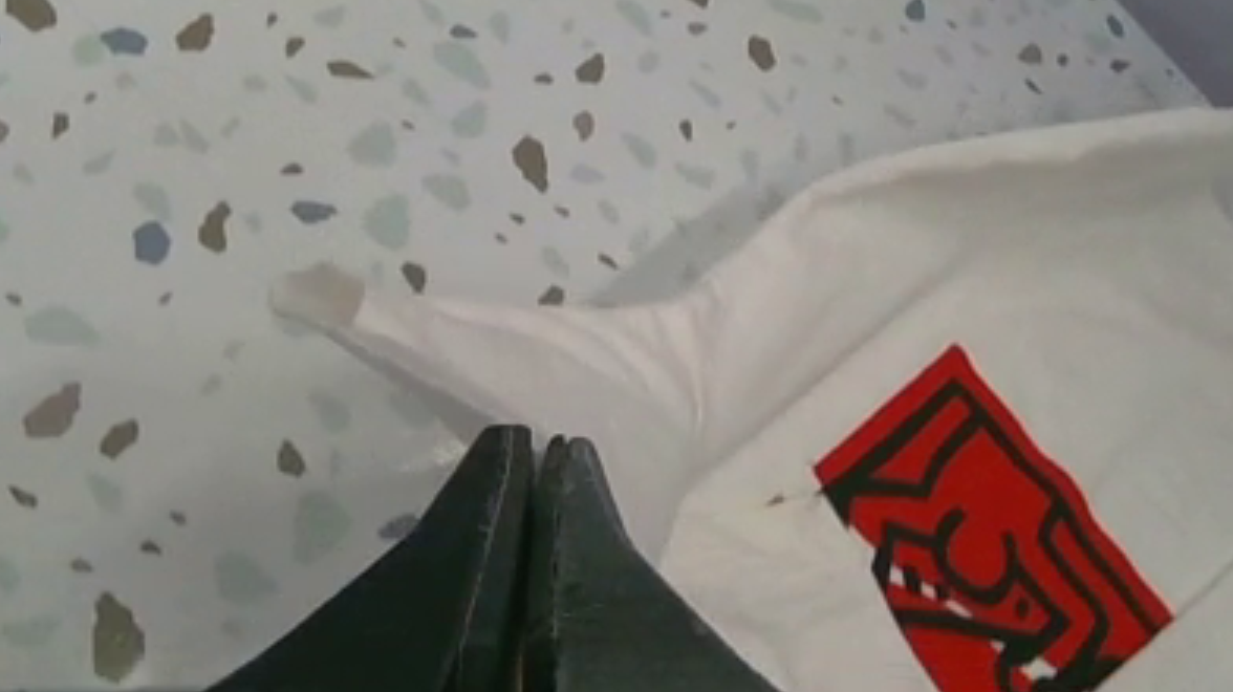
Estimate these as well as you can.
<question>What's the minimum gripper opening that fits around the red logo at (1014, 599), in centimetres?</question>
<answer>13.3cm</answer>
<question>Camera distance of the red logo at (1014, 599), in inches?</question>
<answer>18.9in</answer>
